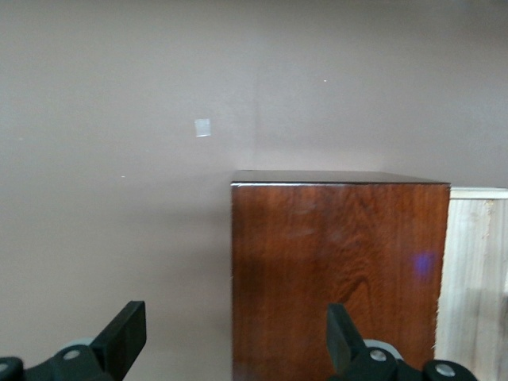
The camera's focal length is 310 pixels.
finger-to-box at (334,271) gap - 8.8 inches
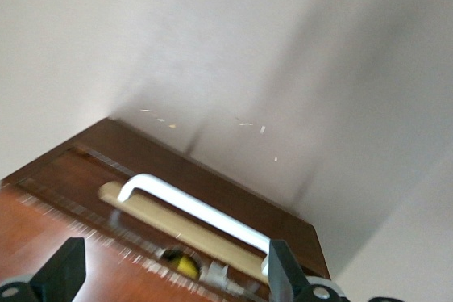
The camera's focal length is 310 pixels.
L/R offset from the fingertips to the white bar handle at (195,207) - right 0.3 inches
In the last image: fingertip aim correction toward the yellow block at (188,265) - right 0.1 inches / down 2.6 inches
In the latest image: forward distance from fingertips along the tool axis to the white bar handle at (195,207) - 5.0 inches
